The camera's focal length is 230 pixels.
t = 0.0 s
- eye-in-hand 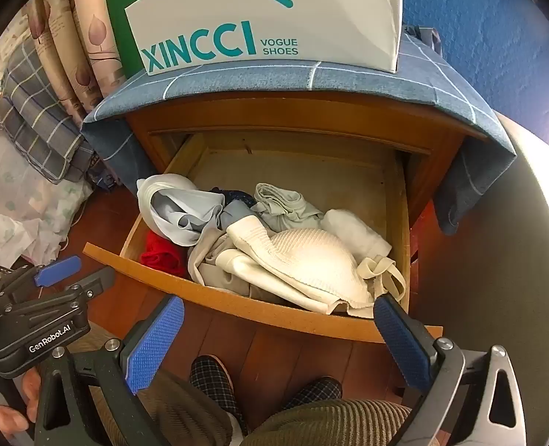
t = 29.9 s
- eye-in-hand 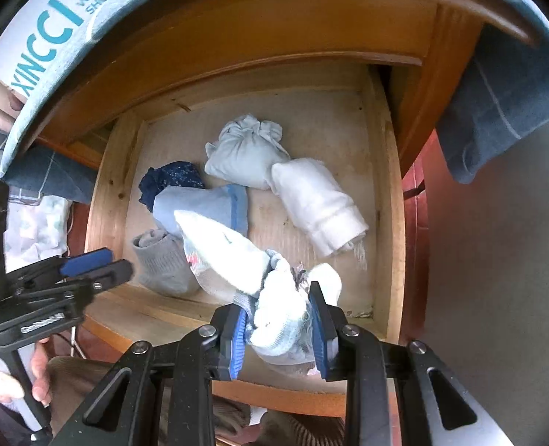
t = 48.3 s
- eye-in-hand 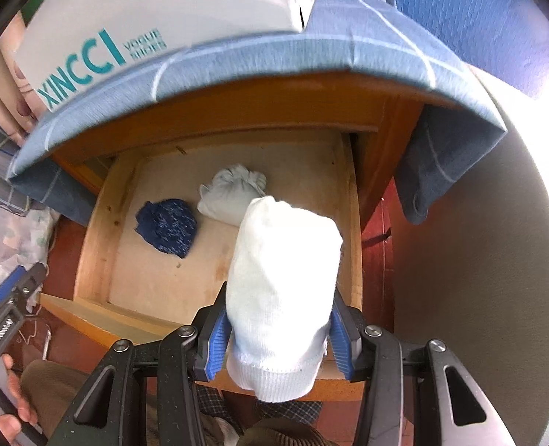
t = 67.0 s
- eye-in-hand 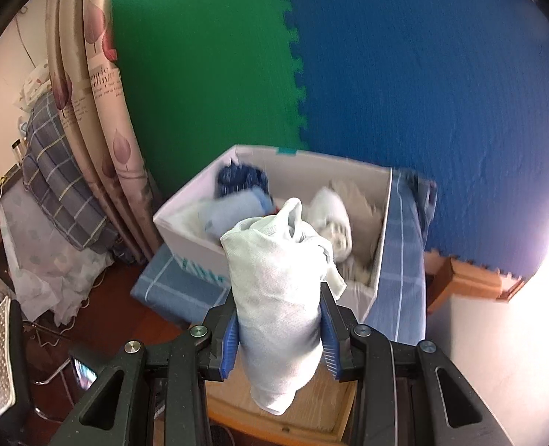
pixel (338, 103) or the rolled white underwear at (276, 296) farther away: pixel (338, 103)
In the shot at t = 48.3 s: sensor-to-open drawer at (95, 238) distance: 264mm
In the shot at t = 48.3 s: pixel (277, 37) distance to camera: 78mm
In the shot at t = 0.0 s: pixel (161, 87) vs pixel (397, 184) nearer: pixel (161, 87)
